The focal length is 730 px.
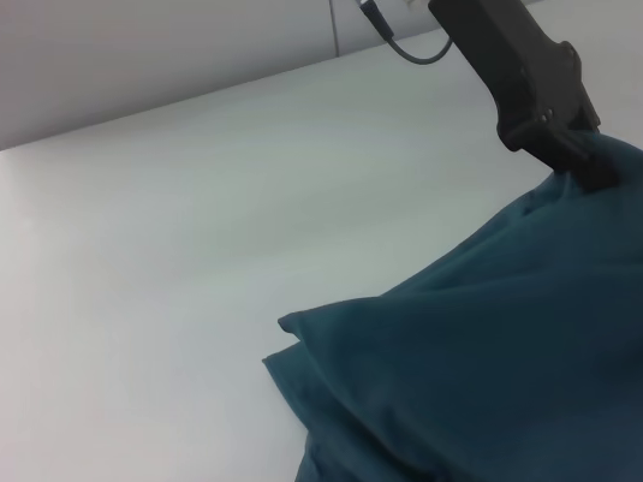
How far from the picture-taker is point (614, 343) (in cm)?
42.1

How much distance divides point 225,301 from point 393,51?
0.414 m

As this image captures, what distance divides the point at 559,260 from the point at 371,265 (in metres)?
0.126

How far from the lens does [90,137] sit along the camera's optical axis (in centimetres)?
75.8

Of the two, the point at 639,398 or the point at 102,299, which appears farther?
the point at 102,299

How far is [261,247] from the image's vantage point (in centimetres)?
55.6

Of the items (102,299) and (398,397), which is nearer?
(398,397)

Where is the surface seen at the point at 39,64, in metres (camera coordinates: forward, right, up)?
(0.742, -0.285, 0.179)

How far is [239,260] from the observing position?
54.6 centimetres

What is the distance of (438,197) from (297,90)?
0.262m

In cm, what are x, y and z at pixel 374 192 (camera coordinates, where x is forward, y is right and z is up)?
(58.8, 4.3, 3.9)

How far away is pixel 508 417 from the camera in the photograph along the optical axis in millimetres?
396

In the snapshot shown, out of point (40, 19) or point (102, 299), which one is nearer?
point (102, 299)

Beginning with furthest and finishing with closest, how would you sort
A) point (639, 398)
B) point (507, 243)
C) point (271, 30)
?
point (271, 30), point (507, 243), point (639, 398)

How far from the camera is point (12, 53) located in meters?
0.730

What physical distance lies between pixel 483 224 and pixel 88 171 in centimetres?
38.3

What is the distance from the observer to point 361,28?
80.7 centimetres

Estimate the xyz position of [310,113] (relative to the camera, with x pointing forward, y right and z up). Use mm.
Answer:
(718, -11, 126)

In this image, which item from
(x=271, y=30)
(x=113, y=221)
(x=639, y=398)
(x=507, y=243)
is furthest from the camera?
(x=271, y=30)

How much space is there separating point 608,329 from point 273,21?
501 millimetres

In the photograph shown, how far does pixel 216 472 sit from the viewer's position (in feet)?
1.297

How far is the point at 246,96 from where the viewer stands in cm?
77.3

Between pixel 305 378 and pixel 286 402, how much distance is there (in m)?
0.019
